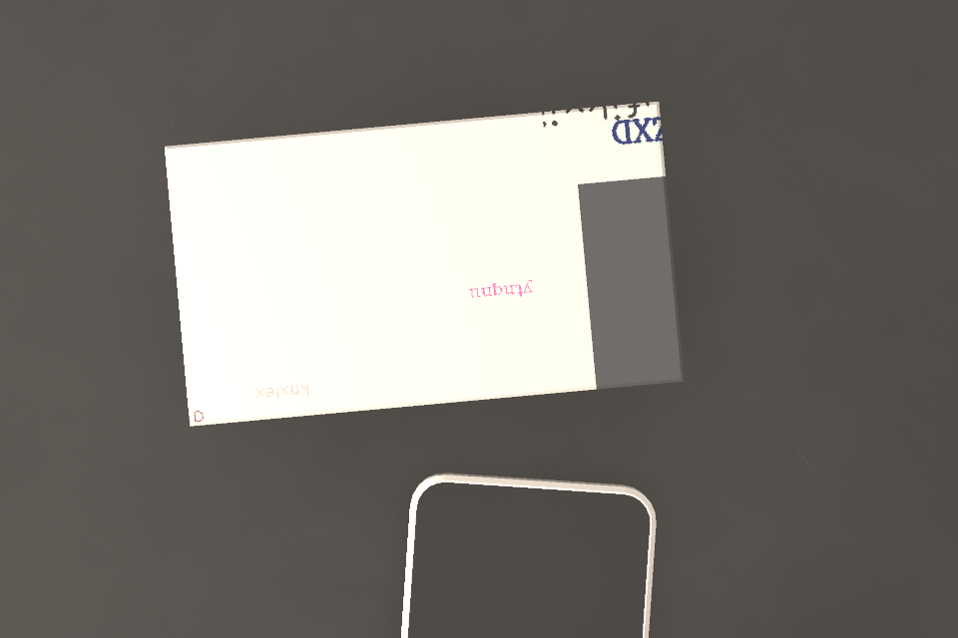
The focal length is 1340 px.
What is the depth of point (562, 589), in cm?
39.3
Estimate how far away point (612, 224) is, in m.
0.32
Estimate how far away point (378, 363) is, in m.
0.32
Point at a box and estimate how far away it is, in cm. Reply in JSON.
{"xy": [424, 263], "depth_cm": 32.3}
